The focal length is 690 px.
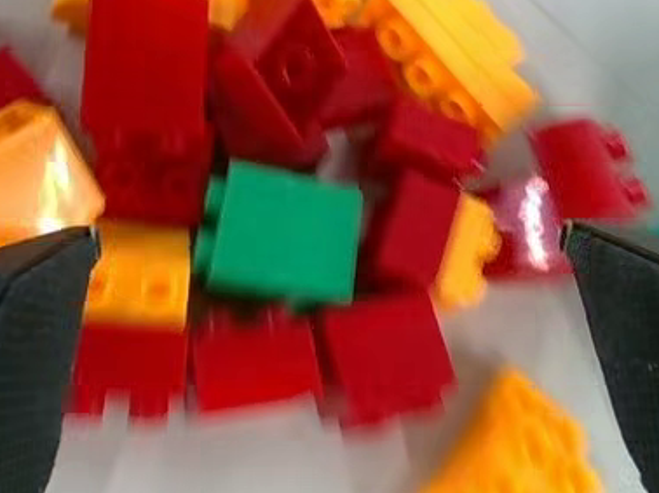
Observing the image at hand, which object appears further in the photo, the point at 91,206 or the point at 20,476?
the point at 91,206

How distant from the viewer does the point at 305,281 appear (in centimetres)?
16.7

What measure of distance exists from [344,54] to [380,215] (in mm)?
49

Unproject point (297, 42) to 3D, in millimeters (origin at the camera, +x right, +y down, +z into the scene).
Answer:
(-9, -55, 181)

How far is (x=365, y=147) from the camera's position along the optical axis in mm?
203

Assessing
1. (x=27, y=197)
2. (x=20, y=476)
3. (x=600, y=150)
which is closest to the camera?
(x=20, y=476)

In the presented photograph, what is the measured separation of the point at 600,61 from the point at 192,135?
0.17 meters

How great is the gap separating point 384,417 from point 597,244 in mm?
90

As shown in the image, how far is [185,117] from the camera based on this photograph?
0.16m

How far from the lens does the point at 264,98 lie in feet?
0.56

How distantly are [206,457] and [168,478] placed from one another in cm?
1.1

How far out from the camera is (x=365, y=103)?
194mm

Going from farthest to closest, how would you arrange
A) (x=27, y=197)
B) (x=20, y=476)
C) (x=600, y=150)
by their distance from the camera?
(x=600, y=150)
(x=27, y=197)
(x=20, y=476)

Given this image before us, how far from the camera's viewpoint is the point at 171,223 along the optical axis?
0.546ft

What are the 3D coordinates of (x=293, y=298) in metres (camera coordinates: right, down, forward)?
(-0.009, 0.013, 0.170)

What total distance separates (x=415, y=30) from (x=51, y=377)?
15.1 cm

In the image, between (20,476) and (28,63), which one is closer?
(20,476)

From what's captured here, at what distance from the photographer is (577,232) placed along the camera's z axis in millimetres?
103

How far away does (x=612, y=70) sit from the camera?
0.831 ft

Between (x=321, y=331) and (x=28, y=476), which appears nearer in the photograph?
(x=28, y=476)

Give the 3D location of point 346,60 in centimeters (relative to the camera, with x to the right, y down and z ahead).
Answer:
(0.5, -5.4, 19.6)

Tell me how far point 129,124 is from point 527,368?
0.14m

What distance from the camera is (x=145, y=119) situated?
0.16 meters
